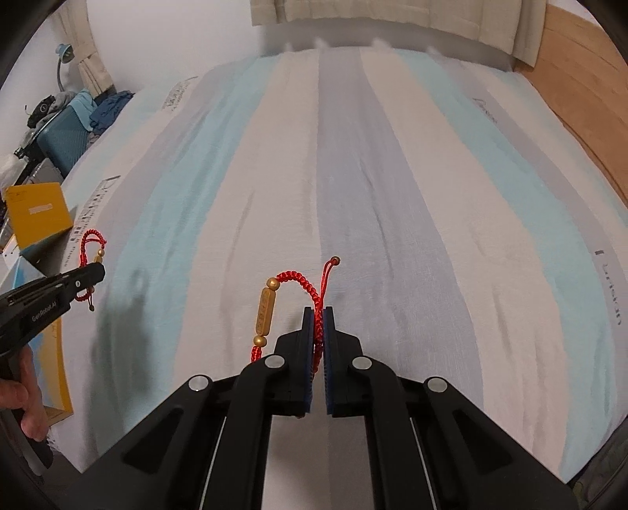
what depth is point x=514, y=246 at
Use centimetres.

24.3 centimeters

Point x=514, y=246 and point x=376, y=143: distance, in centimetres?

27.1 centimeters

Estimate depth: point x=376, y=143. Use centimetres.

37.1 centimeters

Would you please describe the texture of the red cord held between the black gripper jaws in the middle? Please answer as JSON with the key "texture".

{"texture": "braided"}

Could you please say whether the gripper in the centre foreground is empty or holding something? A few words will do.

Holding something

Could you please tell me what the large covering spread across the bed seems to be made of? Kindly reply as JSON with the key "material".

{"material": "fabric"}

The long gold bead at x=266, y=312 nearer to the lens than point x=187, y=238? True or false?

true

